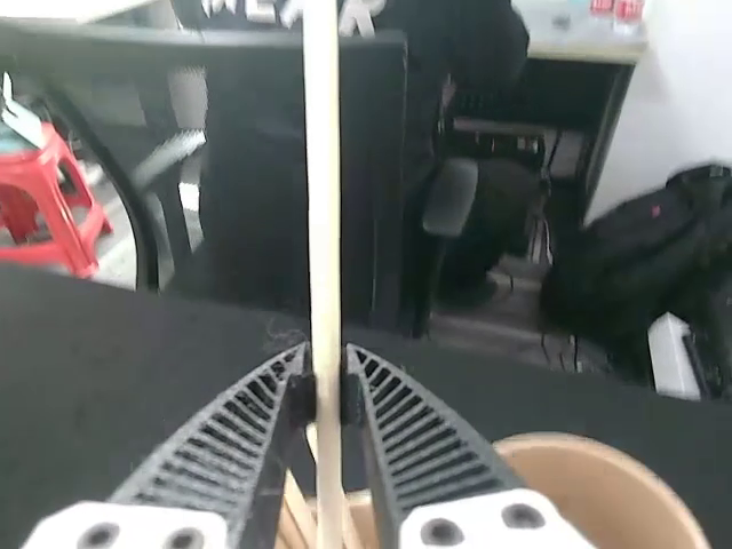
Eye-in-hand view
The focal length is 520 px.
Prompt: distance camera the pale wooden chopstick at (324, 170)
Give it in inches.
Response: 4.8 inches

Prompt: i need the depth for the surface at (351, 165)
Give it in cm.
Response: 60.7 centimeters

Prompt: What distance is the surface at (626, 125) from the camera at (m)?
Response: 1.402 meters

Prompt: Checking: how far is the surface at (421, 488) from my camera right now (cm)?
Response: 8.6 centimeters

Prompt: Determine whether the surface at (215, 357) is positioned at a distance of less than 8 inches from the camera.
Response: no

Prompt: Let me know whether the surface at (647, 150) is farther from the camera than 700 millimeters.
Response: yes

